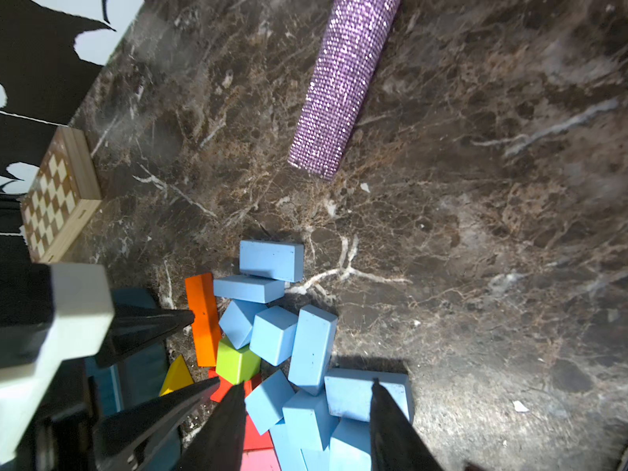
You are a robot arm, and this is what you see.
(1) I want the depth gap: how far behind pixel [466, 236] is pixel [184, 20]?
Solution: Close to 12.1 cm.
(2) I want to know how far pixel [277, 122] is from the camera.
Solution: 23.6 cm, roughly.
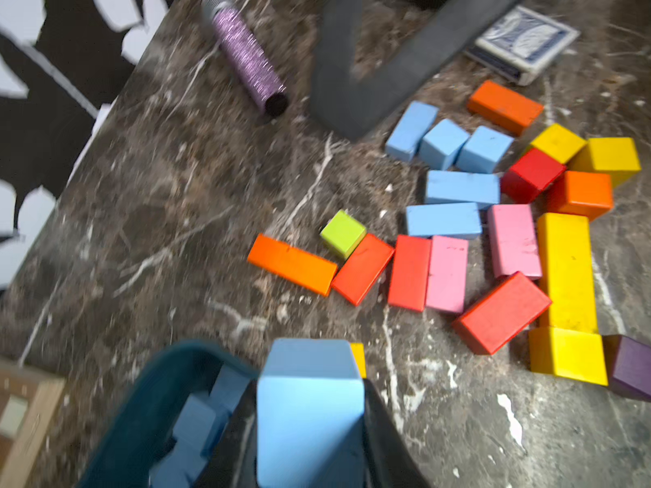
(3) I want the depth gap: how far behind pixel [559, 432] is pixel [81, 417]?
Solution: Close to 4.7 cm.
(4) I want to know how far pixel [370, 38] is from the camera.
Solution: 36.9 cm, roughly.
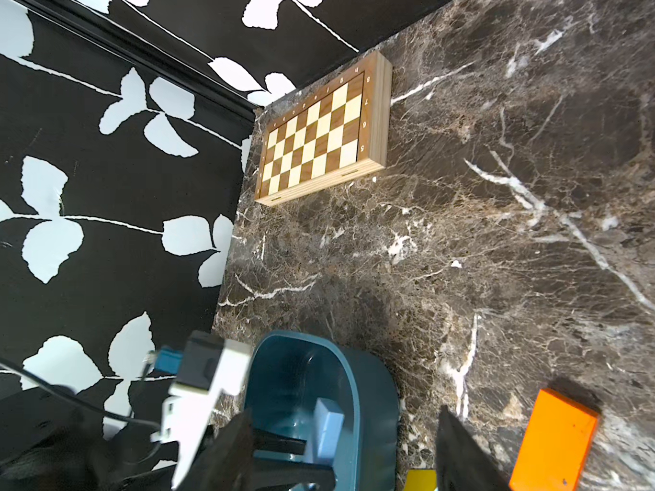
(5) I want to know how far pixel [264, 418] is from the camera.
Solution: 35.1 cm, roughly.
